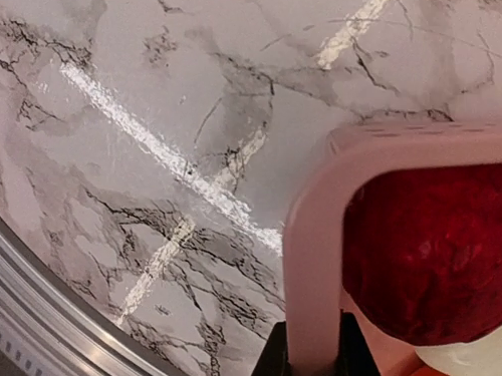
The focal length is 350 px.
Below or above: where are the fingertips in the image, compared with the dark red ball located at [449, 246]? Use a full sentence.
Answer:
The fingertips appear below the dark red ball located at [449, 246] in the image.
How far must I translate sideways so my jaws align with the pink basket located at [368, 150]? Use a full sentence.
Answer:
With respect to the gripper tips, the lateral displacement of the pink basket is 1.0 cm to the right.
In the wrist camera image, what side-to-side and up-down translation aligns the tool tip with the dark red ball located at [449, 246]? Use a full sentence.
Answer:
To line the gripper up with the dark red ball located at [449, 246], it should move 3.4 cm to the right and 3.6 cm up.
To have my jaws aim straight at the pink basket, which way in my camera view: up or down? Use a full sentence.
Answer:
Pointing the TCP at the pink basket means moving it in the image up.
